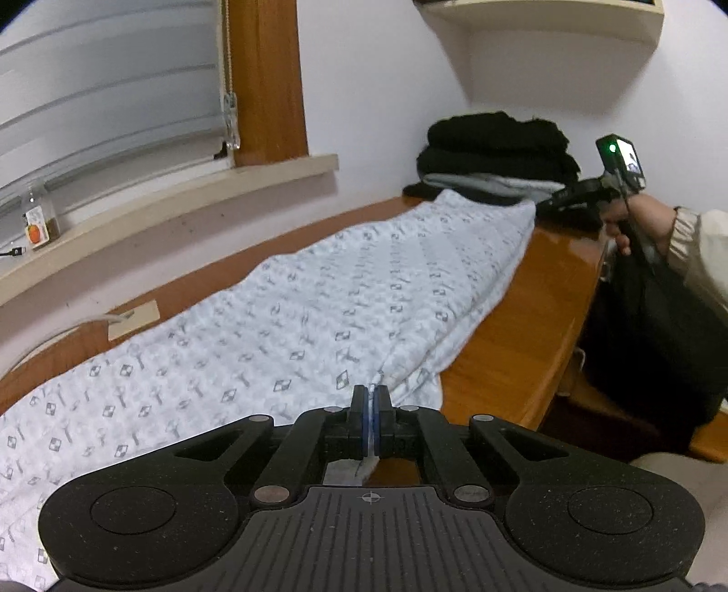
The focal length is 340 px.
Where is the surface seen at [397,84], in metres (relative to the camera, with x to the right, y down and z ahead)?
(0.053, -0.452, 0.584)

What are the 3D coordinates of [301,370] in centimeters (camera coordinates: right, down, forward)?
(-4.5, 4.0, 21.3)

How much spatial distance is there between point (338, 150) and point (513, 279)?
1.215 ft

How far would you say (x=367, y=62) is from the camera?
1.669 ft

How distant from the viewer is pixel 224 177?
387 mm

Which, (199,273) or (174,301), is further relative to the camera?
(199,273)

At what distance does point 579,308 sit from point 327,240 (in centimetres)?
29.4

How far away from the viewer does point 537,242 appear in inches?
17.19

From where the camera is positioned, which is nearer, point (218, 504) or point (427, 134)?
point (218, 504)

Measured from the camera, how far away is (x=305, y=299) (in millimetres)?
295

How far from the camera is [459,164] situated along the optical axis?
64.4 cm

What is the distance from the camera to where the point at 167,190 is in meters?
0.387

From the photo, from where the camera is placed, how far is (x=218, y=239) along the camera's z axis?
43.5 cm

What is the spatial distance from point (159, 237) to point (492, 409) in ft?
1.364

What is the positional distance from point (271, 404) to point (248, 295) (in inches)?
6.35

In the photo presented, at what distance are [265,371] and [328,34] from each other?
537 mm

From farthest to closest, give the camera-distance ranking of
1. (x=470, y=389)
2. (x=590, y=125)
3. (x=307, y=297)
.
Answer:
(x=590, y=125), (x=307, y=297), (x=470, y=389)

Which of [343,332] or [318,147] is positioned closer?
[343,332]

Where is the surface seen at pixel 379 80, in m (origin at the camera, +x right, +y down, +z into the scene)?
(0.016, -0.432, 0.546)

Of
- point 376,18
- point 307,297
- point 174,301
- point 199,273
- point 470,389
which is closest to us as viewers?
point 470,389

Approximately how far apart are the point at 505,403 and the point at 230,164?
1.729ft

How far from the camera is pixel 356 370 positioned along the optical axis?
203 millimetres

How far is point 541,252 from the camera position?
408mm
